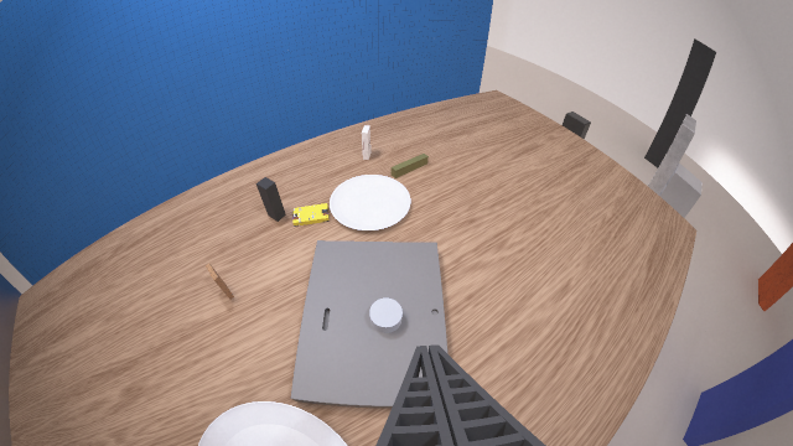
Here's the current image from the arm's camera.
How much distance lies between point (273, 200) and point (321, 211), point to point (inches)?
3.1 inches
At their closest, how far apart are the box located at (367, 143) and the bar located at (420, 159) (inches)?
2.5 inches
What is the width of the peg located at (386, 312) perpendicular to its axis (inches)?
1.4 inches
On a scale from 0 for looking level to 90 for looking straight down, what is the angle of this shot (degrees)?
48 degrees
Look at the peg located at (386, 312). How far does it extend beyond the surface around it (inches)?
0.7 inches
